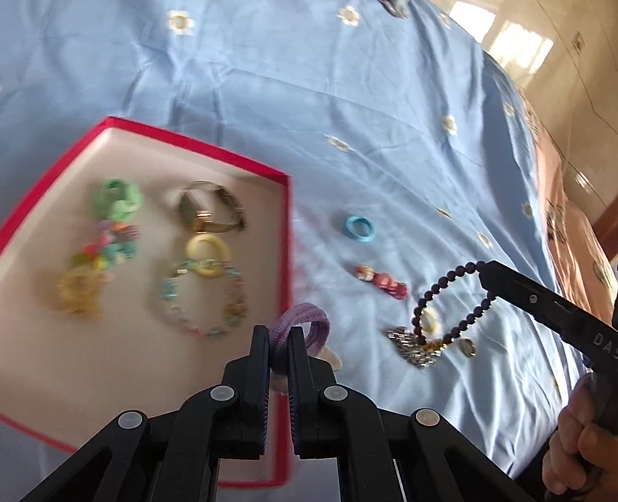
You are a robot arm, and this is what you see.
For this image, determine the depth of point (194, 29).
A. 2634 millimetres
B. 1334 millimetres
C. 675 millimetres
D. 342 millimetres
D.
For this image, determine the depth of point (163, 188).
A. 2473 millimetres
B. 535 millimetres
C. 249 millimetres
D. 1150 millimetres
C.
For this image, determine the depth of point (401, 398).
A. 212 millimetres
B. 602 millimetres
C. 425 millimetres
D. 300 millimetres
A.
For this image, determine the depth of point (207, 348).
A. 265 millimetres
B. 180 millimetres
B.
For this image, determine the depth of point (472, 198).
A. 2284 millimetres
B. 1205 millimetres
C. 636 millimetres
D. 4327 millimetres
C.
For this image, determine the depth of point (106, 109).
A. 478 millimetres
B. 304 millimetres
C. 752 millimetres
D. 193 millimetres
B.
